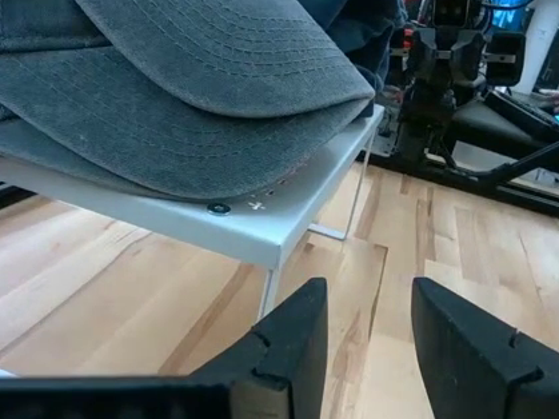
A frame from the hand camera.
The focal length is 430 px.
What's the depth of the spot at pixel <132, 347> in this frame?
about 0.310 m
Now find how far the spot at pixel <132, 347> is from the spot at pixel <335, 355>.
about 0.143 m
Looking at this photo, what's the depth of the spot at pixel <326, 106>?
about 0.178 m
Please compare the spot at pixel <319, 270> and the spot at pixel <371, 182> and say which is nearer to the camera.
the spot at pixel <319, 270>
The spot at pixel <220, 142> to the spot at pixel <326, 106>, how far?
about 0.045 m
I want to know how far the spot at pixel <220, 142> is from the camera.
about 0.171 m
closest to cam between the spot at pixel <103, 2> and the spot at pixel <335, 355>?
the spot at pixel <103, 2>
